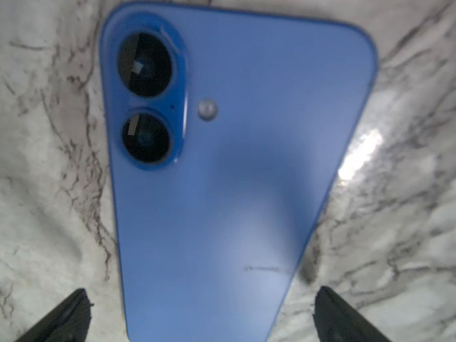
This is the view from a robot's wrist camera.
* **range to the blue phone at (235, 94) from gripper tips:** 7.9 centimeters.
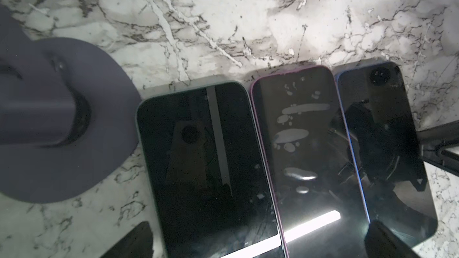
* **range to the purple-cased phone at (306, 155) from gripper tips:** 7.7 centimeters.
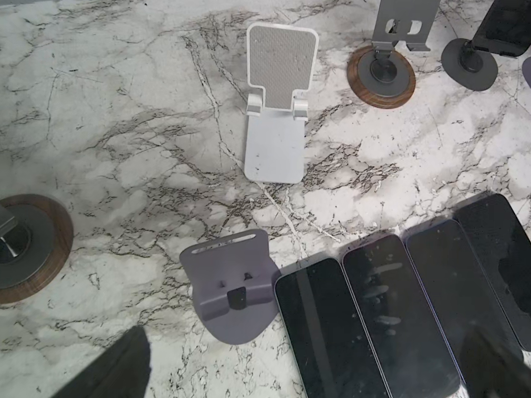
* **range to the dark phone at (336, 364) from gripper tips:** 23.7 centimeters.
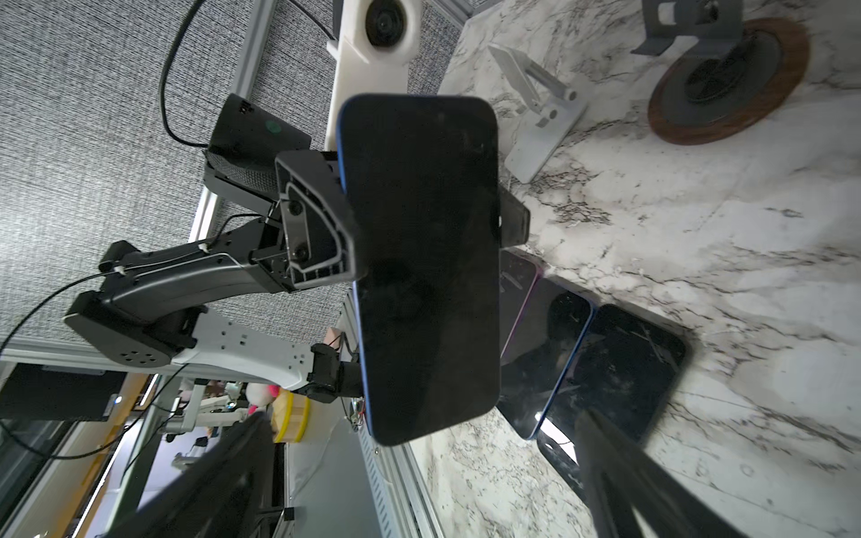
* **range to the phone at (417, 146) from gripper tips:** 9.8 centimeters.
